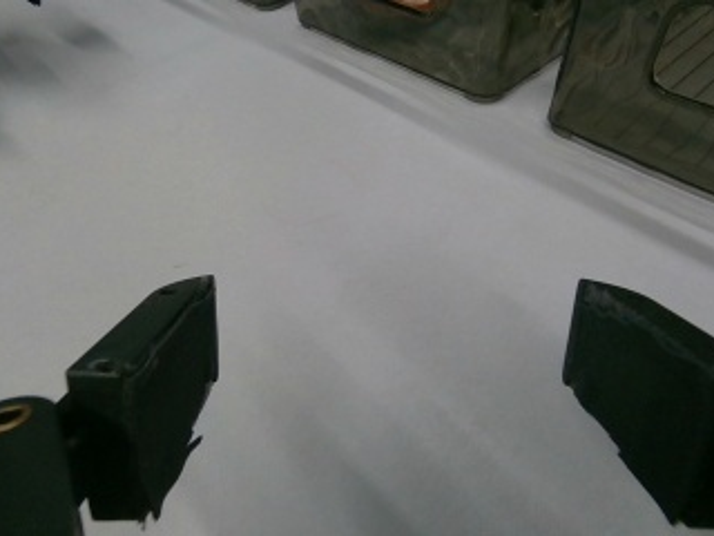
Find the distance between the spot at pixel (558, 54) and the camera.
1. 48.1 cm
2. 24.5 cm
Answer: 2. 24.5 cm
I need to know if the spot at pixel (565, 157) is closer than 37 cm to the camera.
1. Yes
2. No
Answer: 1. Yes
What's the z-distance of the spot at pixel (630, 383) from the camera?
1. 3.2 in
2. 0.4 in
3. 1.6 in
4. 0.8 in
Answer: 1. 3.2 in
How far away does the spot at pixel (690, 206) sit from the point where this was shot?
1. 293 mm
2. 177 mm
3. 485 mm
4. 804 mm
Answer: 2. 177 mm
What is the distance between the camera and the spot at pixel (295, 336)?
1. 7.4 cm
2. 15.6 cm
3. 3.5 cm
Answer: 2. 15.6 cm
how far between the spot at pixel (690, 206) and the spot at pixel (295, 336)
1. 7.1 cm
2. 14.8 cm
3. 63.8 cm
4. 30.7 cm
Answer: 2. 14.8 cm
